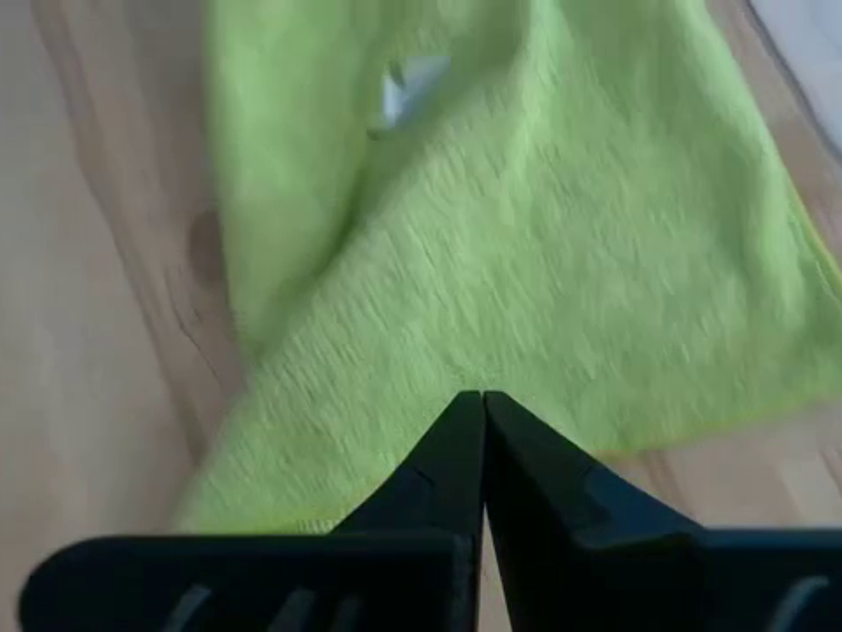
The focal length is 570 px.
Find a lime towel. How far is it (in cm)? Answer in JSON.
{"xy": [541, 244], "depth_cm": 20.0}
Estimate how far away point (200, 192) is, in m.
0.20
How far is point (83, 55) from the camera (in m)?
0.21
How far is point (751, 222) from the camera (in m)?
0.21
